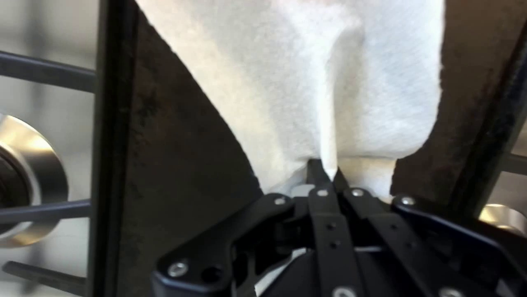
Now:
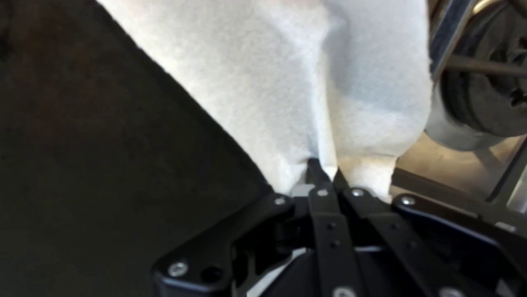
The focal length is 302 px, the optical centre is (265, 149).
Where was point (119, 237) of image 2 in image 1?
hidden
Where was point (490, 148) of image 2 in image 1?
out of view
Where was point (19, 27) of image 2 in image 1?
[159, 81]
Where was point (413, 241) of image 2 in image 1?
on the gripper
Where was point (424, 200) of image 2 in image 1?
on the gripper
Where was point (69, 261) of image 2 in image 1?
hidden
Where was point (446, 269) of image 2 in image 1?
on the gripper
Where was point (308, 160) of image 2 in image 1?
moved
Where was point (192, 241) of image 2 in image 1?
on the gripper
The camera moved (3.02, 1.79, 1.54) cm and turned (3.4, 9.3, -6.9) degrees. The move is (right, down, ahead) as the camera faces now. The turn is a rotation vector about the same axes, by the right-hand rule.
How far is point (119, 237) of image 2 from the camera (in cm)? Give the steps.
Same point in image 1: hidden, so can't triangulate
Estimated depth: about 16.0 cm
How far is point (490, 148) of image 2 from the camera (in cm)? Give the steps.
Same point in image 1: out of view, so can't triangulate
Estimated depth: about 29.6 cm
